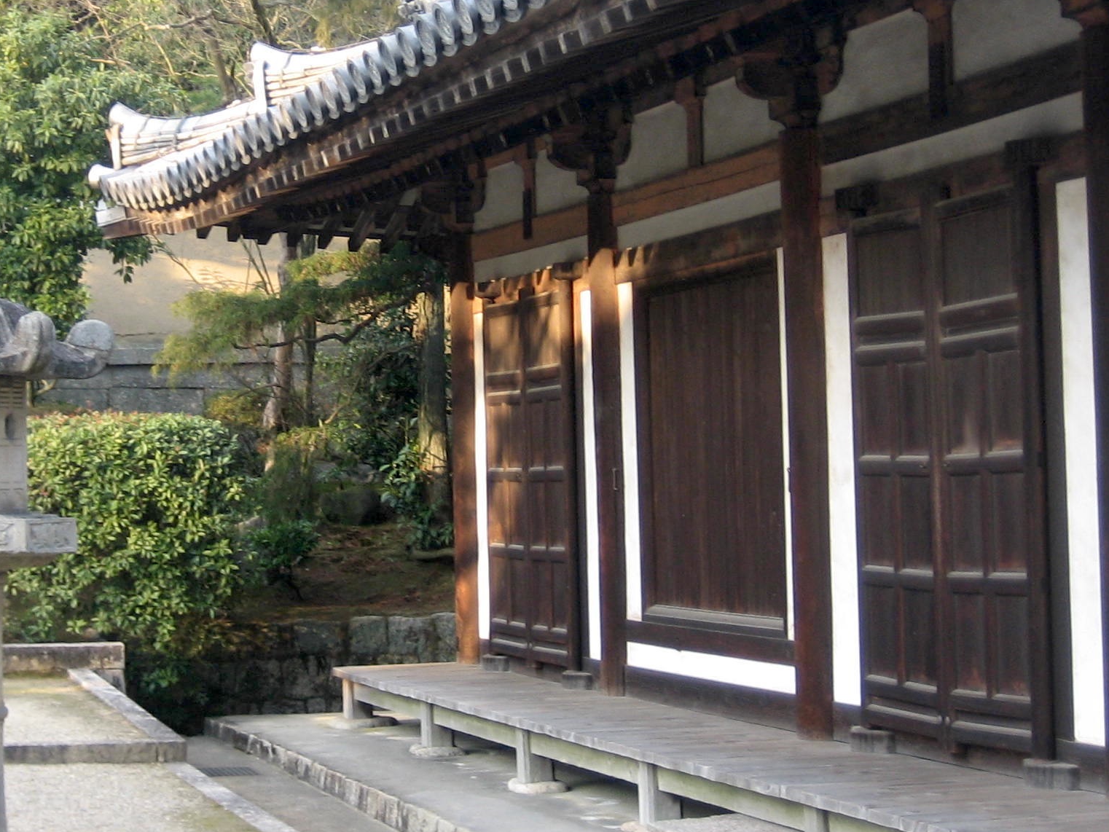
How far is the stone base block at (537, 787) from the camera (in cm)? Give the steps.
Edge pixels: (506, 786), (567, 789)
True size ≈ 31.0 cm
Size in pixels = √((567 - 506)² + (789 - 786)²) = 61 px
Focal length ≈ 1870 px
Depth = focal length · true size / size in pixels = 1870 · 31.0 / 61 = 950.3 cm
